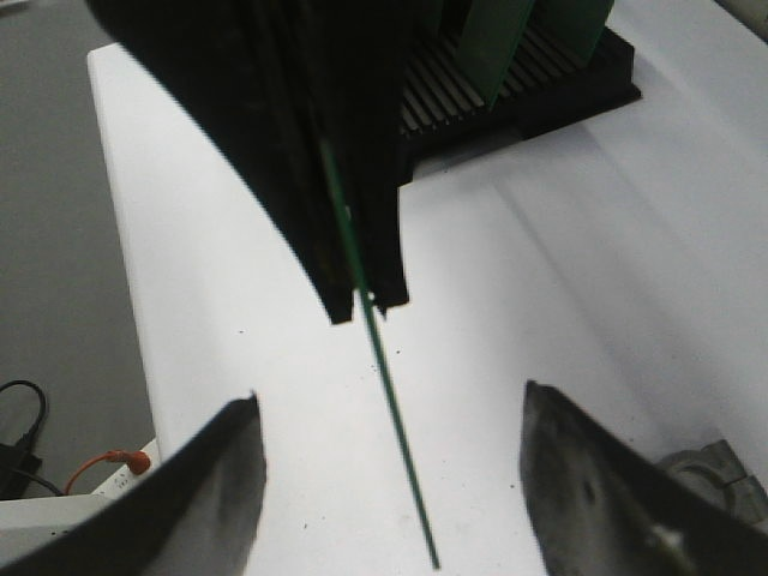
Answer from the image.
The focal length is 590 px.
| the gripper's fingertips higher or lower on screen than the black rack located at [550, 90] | lower |
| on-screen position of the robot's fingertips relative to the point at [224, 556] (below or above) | above |
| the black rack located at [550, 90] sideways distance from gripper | right by 0.107 m |
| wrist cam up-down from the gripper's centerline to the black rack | up by 0.047 m |
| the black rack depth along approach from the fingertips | 0.314 m |
